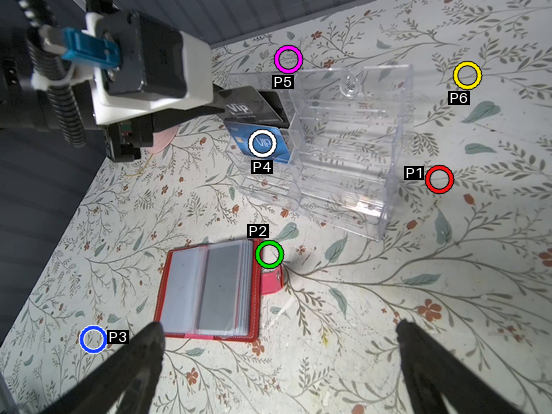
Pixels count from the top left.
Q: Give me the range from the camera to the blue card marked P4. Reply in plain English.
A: 27.1 cm or so.
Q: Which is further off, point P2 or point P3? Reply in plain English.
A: That would be point P3.
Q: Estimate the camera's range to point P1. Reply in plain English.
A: Depth: 22.0 cm.
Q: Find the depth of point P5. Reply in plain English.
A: The depth is 39.5 cm.
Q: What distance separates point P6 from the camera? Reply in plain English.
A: Point P6 sits about 24.1 cm away.
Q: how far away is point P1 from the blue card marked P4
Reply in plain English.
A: Close to 18.3 cm.
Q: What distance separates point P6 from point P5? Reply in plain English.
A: roughly 25.9 cm
